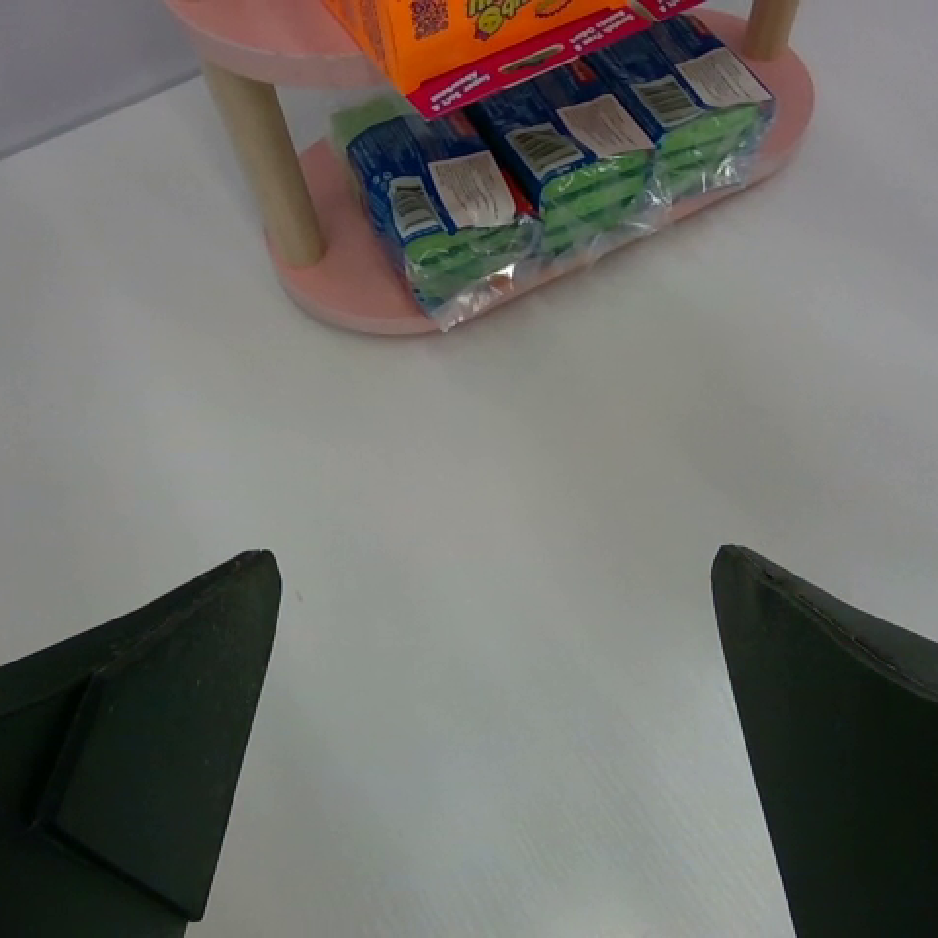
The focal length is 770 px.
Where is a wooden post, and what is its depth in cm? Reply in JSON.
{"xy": [247, 102], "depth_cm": 34.7}
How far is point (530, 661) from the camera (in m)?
0.379
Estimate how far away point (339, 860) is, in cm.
34.2
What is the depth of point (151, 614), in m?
0.107
